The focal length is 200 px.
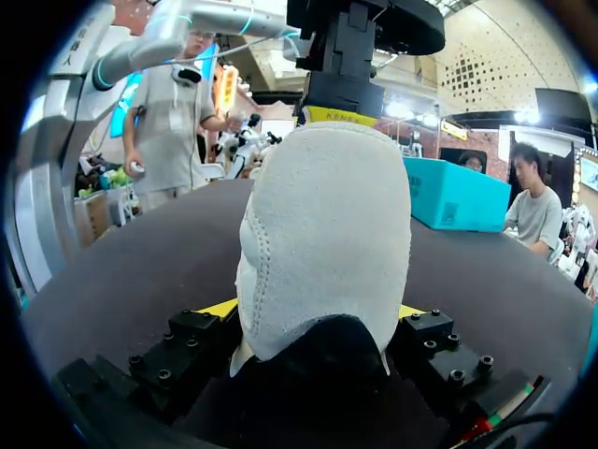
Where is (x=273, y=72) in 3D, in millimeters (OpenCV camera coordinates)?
(-1306, -5308, 4972)

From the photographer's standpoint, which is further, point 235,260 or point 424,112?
point 424,112

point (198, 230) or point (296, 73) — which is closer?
point (198, 230)

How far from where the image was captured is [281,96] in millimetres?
5727

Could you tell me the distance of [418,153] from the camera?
3620 millimetres

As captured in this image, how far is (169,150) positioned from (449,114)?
6.747 meters

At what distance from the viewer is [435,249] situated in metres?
0.264

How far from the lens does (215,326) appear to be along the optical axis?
69 mm

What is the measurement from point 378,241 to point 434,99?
6897 millimetres

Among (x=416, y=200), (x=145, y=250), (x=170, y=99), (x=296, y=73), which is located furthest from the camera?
(x=296, y=73)

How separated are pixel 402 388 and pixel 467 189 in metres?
0.407

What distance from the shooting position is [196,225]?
0.294 metres

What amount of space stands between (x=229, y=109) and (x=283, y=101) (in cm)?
275.7

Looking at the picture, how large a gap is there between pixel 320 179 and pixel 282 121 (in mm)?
7214

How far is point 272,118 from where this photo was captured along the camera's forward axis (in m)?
6.074

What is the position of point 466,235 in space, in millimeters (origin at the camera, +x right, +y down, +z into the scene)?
(337, 11, 332)

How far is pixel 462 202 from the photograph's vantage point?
327 millimetres

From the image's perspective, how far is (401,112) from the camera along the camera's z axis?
485.2 centimetres

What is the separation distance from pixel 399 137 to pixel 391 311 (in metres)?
6.417

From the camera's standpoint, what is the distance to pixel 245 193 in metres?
0.554

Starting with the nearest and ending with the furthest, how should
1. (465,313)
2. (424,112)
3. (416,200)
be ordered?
(465,313)
(416,200)
(424,112)

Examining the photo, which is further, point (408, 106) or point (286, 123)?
point (286, 123)

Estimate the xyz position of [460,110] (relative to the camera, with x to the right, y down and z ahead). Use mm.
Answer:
(4500, -3624, 3860)
